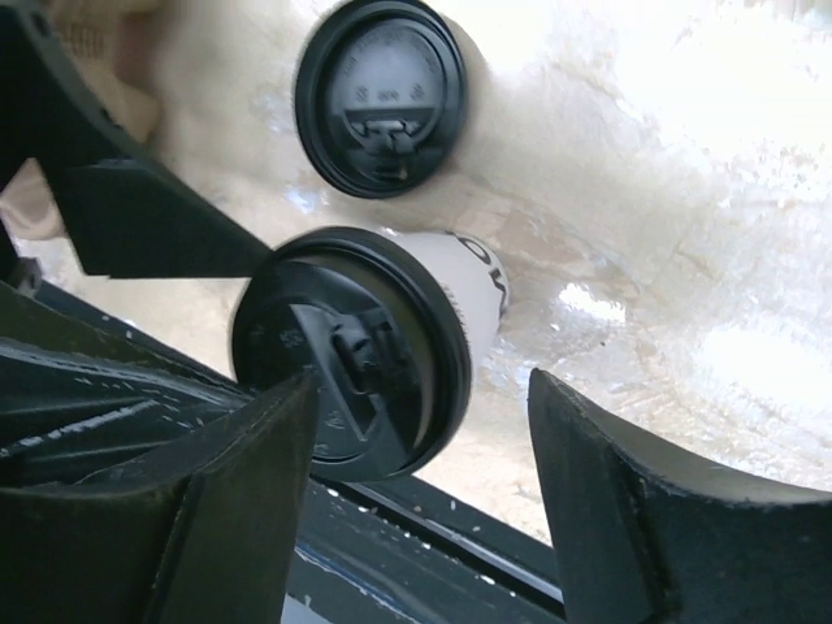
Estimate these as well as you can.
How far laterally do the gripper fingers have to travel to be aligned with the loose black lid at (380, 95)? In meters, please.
0.022 m left
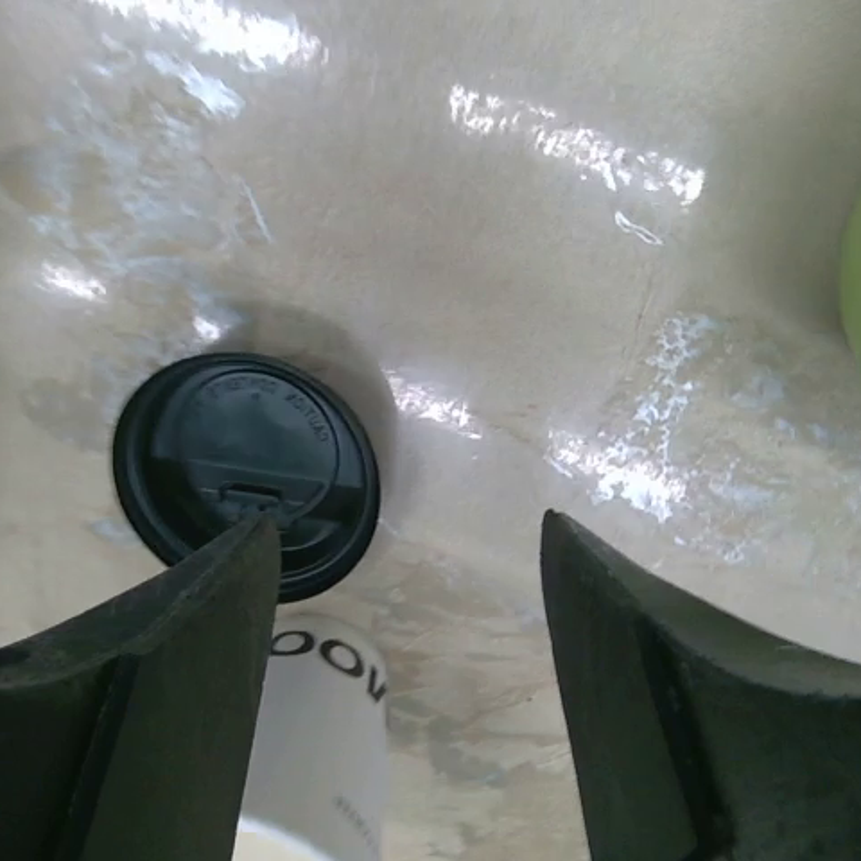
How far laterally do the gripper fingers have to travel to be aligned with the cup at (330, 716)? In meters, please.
0.026 m left
